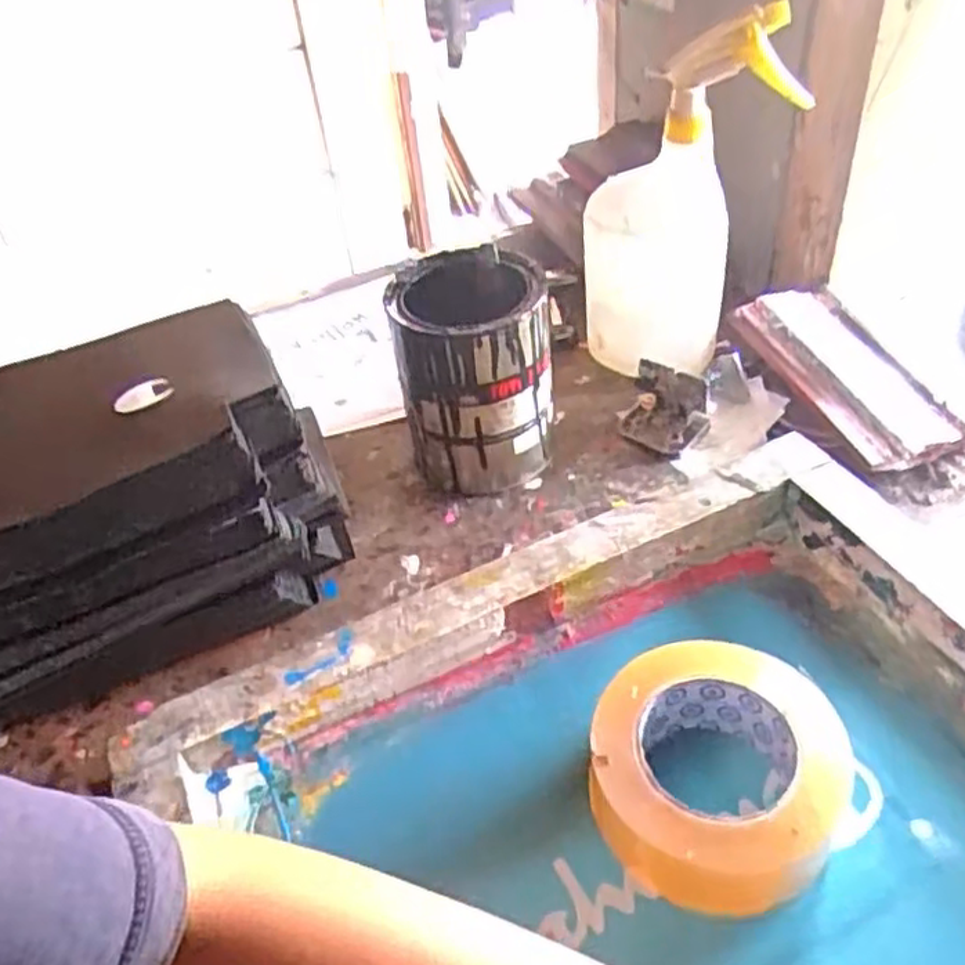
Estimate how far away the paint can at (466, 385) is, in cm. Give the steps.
Endpoints: (454, 249), (503, 491)
Actual size ~ 18.2 cm
Apparent size = sqrt((503 - 454)**2 + (491 - 249)**2) = 247 px
Focal length ~ 880 px
Depth = focal length * actual size / apparent size = 880 * 18.2 / 247 = 64.8 cm
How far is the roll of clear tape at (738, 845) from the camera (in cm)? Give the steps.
Endpoints: (717, 640), (717, 916)
Actual size ~ 14.0 cm
Apparent size = 916 - 640 = 276 px
Depth = focal length * actual size / apparent size = 880 * 14.0 / 276 = 44.6 cm
